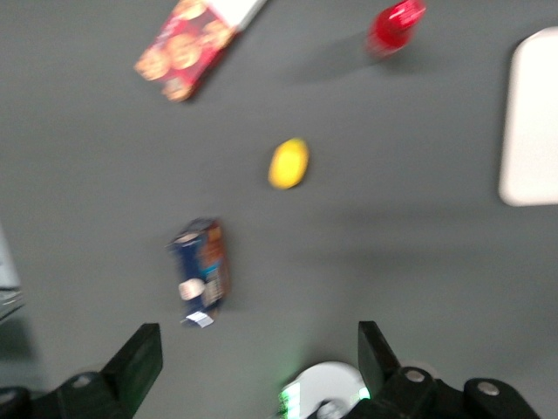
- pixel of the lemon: (x=288, y=164)
